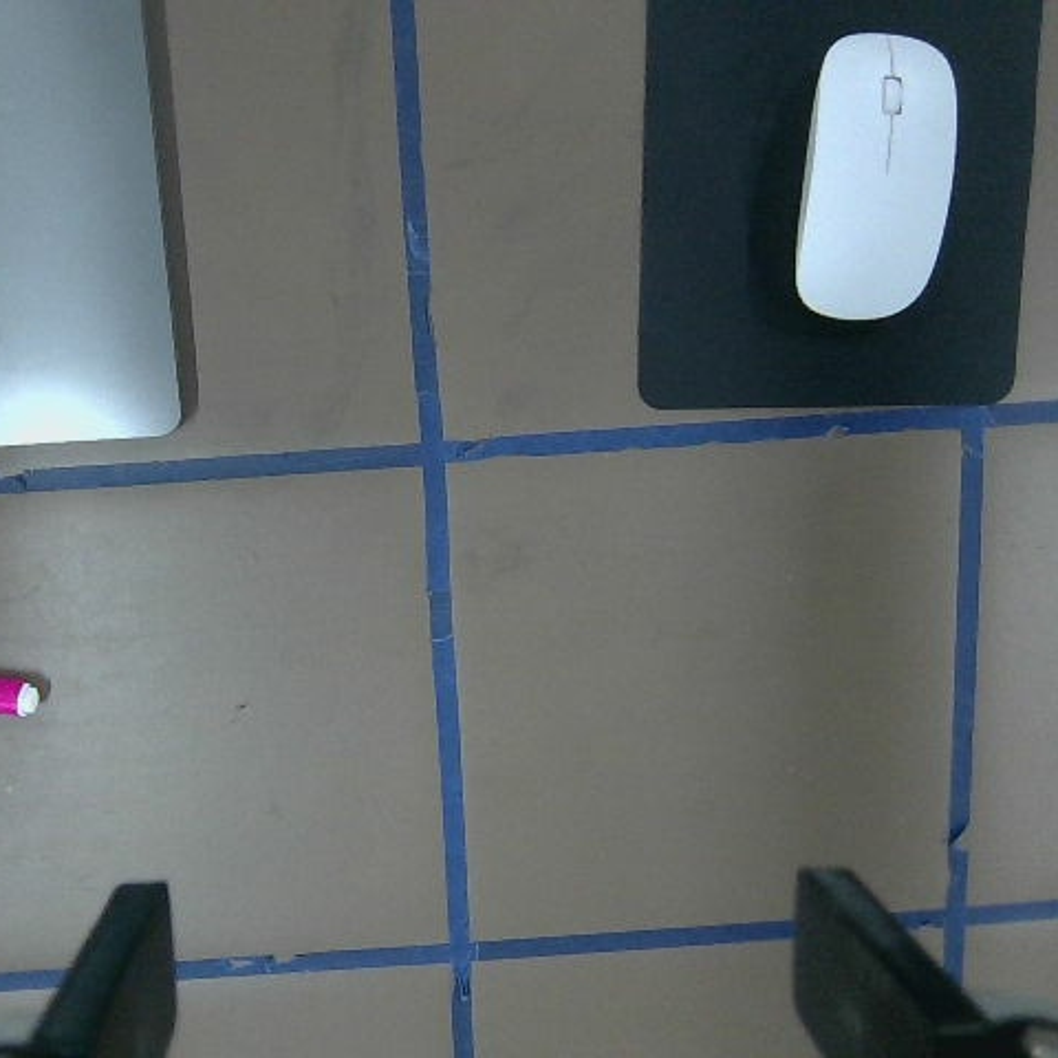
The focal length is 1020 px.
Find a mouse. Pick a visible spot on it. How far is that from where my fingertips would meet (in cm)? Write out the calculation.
Where the fingertips would meet: pixel (479, 905), depth ≈ 16.0 cm
Mouse: pixel (878, 166), depth ≈ 40.8 cm
Forward = object depth - fingertip depth = 40.8 - 16.0 = 24.8 cm
Right of the fingertips ≈ 17.7 cm
Down from the fingertips ≈ -20.3 cm
Distance = √(forward² + right² + down²) = √(24.8² + 17.7² + (-20.3)²) = 36.6 cm
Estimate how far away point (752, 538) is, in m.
0.457
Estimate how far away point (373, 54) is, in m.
0.418
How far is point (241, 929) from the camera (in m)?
0.486
